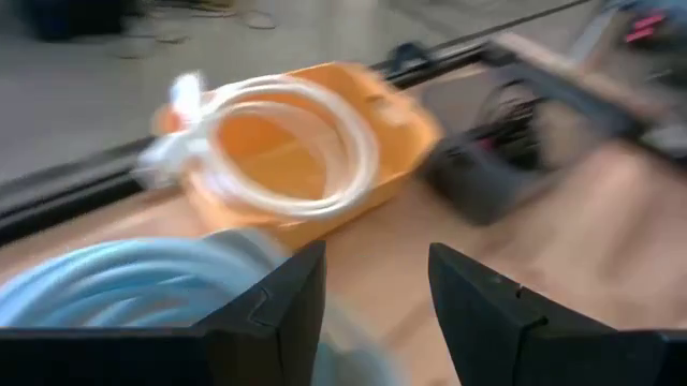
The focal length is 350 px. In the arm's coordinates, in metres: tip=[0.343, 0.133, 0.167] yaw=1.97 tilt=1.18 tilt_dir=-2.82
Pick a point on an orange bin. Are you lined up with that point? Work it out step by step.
Orange bin: pixel (275, 161)
Going straight down, the gripper lands: below the picture
Error right in the picture ≈ -0.059 m
Error up in the picture ≈ 0.220 m
Picture right, in the arm's axes = (cos(yaw), sin(yaw)) = (cos(1.97), sin(1.97)) = (-0.389, 0.921)
Picture up, in the arm's axes = (-sin(yaw), cos(yaw)) = (-0.921, -0.389)
Move = error right × picture right + error up × picture up = -0.059 × (-0.389, 0.921) + 0.220 × (-0.921, -0.389) = (-0.180, -0.140) m
Target = tip + move = (0.343, 0.133) + (-0.180, -0.140) = (0.163, -0.007) m
Length of the move = √((-0.180)² + (-0.140)²) = 0.228 m
Lined up (within 0.02 m)? 0.228 ≥ 0.02, so no
